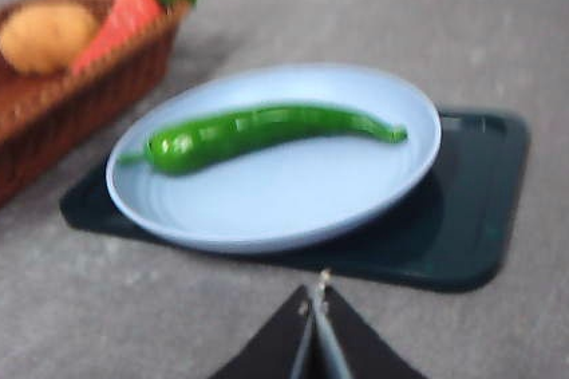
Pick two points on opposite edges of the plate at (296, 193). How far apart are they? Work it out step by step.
True size ~ 18.7 cm
Edge pixels: (113, 199), (438, 118)
Size in the image = sqrt((438 - 113)**2 + (199 - 118)**2) = 335 px
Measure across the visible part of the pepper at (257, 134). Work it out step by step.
True size ~ 15.7 cm
Edge pixels: (124, 154), (373, 117)
Size in the image = sqrt((373 - 124)**2 + (154 - 117)**2) = 252 px
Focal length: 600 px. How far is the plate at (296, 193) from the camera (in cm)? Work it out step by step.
Distance from the camera = focal length * true size / size in the image = 600 * 18.7 / 335 = 33.5 cm
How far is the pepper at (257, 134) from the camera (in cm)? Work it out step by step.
Distance from the camera = focal length * true size / size in the image = 600 * 15.7 / 252 = 37.4 cm
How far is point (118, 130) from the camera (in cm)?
46.0
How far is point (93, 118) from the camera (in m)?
0.444
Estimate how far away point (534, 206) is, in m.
0.324
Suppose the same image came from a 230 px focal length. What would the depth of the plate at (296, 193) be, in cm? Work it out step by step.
Distance from the camera = focal length * true size / size in the image = 230 * 18.7 / 335 = 12.8 cm
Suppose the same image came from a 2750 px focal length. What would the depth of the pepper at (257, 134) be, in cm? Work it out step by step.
Distance from the camera = focal length * true size / size in the image = 2750 * 15.7 / 252 = 171.3 cm
